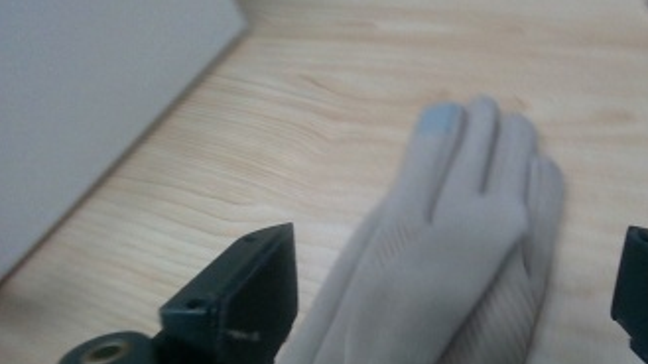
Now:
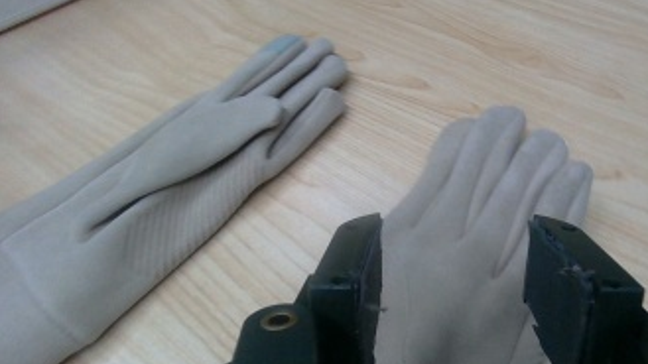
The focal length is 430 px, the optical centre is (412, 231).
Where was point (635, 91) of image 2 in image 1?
out of view
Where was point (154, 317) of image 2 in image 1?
out of view
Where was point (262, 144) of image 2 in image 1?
[519, 262]
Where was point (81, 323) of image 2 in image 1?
out of view
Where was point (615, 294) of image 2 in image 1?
on the gripper
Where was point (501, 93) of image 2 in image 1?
out of view
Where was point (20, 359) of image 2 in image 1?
out of view
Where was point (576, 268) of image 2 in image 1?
on the gripper
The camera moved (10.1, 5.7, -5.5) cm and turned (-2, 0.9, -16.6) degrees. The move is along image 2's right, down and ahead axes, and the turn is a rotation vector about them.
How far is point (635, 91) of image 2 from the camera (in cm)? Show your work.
In image 1: out of view, so can't triangulate
Estimated depth ≈ 24.9 cm
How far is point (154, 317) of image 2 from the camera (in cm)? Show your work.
In image 1: out of view, so can't triangulate
Estimated depth ≈ 17.4 cm
